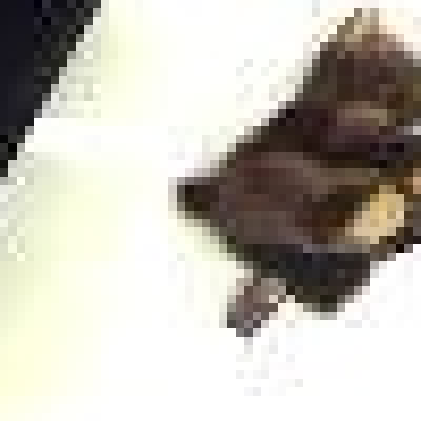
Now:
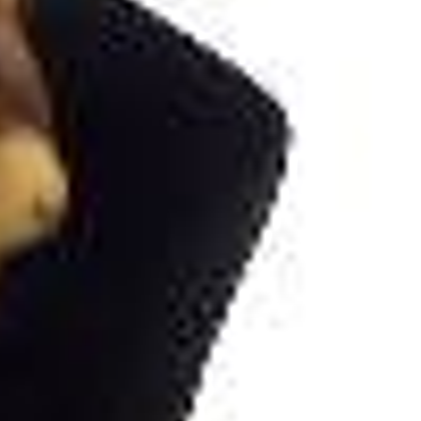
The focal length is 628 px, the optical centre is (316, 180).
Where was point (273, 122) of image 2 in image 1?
out of view
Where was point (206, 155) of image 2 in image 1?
out of view
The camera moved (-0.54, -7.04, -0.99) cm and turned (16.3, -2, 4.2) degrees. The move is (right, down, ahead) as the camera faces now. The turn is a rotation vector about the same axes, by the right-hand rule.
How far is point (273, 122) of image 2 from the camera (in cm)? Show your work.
Same point in image 1: out of view, so can't triangulate
Estimated depth ≈ 19.3 cm
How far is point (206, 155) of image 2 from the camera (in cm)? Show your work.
Same point in image 1: out of view, so can't triangulate
Estimated depth ≈ 22.6 cm
